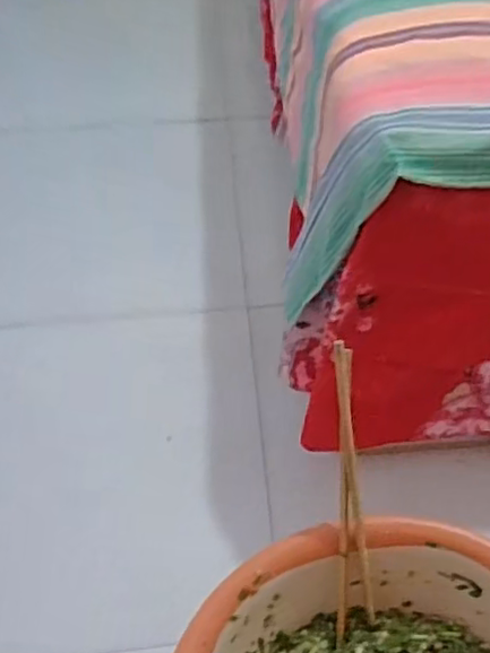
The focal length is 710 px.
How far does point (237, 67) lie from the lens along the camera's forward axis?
190.2cm

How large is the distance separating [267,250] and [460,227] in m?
0.66

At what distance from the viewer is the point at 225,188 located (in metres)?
1.54

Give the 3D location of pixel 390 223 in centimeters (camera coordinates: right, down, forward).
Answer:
(15.0, -9.8, 74.1)

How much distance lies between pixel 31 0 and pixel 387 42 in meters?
1.60

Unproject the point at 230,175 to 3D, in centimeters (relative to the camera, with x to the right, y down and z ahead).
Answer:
(-1.9, -28.8, 156.6)

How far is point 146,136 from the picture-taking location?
170.7cm

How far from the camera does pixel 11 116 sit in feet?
5.73

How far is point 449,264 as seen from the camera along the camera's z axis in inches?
30.50

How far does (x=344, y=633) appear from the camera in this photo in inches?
19.10

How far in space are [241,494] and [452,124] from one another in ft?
1.82

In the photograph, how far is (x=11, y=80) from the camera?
6.142 ft

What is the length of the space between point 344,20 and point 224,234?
612 millimetres

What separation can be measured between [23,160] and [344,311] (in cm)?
104.4

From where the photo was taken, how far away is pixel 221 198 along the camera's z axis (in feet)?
4.97

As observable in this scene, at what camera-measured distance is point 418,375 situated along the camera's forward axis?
86.4 cm

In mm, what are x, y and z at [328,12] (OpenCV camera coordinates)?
(100, -333, 880)
